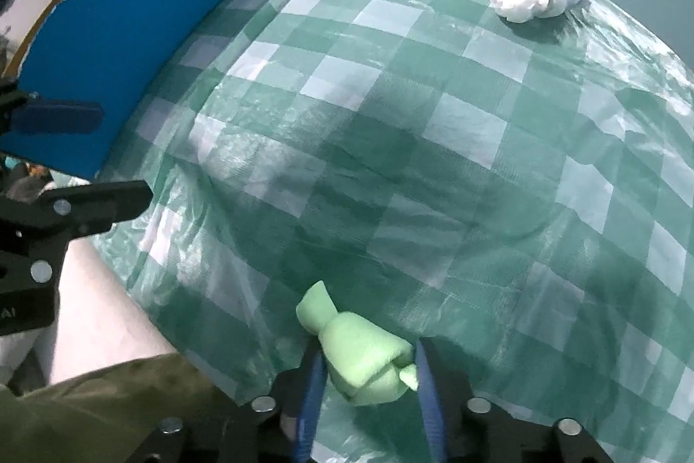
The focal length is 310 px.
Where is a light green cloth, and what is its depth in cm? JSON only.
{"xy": [372, 369], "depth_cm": 10.2}
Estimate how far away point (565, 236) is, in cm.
12.2
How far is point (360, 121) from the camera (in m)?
0.138
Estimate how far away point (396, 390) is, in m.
0.109
